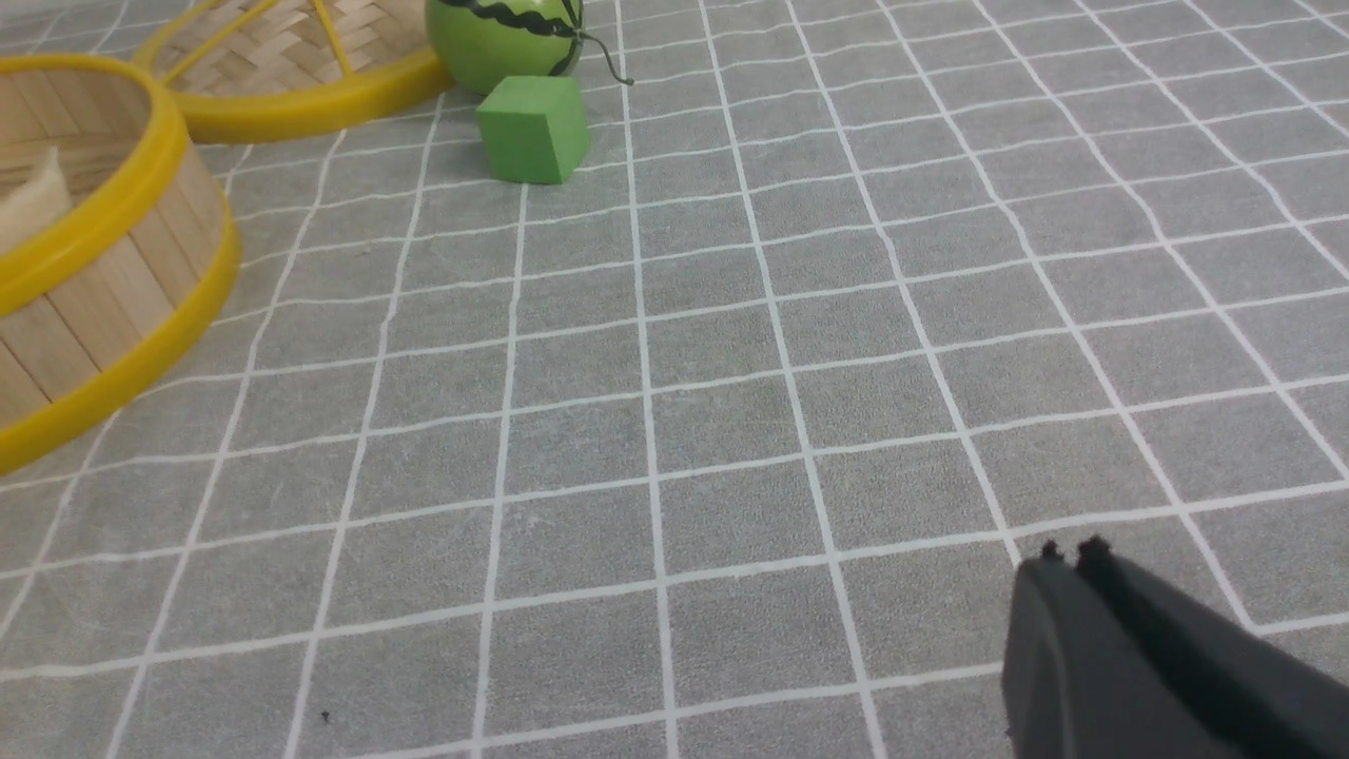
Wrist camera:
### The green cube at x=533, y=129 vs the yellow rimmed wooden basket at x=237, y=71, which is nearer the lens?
Comparing the green cube at x=533, y=129 and the yellow rimmed wooden basket at x=237, y=71, the smaller distance from the camera belongs to the green cube.

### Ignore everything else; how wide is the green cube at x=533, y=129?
The true width of the green cube at x=533, y=129 is 0.048 m.

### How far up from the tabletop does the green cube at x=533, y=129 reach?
The green cube at x=533, y=129 rises 0.034 m from the tabletop.

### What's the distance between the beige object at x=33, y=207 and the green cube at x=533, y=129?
The segment joining the beige object at x=33, y=207 and the green cube at x=533, y=129 has a length of 0.197 m.

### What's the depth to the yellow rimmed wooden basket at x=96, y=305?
The z-distance from the camera to the yellow rimmed wooden basket at x=96, y=305 is 0.334 m.

